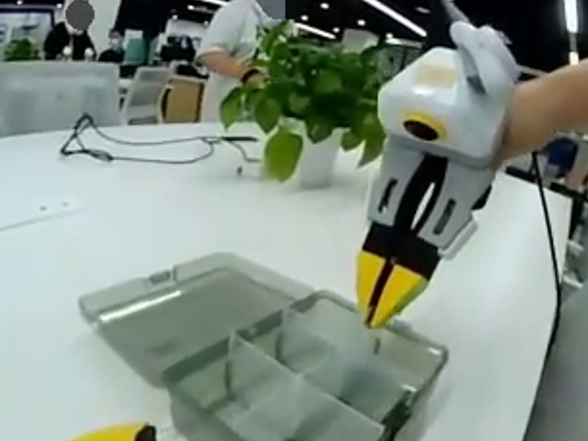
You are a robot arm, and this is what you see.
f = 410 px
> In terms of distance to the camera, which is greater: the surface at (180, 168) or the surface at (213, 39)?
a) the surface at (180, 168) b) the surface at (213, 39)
b
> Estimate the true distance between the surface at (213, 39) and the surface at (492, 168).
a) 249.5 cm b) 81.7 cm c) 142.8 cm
c
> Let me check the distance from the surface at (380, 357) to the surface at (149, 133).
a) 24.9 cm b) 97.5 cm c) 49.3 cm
b
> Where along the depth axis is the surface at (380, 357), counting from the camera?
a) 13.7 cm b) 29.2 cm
b
